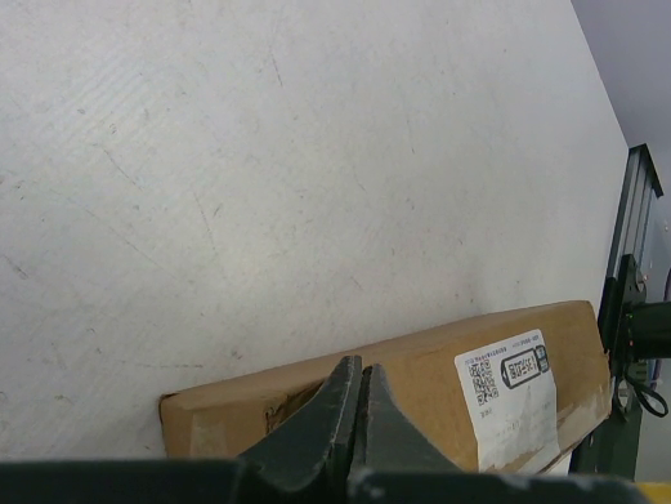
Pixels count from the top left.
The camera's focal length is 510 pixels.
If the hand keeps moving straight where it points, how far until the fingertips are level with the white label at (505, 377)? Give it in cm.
3 centimetres or so.
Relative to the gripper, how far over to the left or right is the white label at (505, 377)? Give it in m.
Roughly 0.06 metres right for the white label at (505, 377).
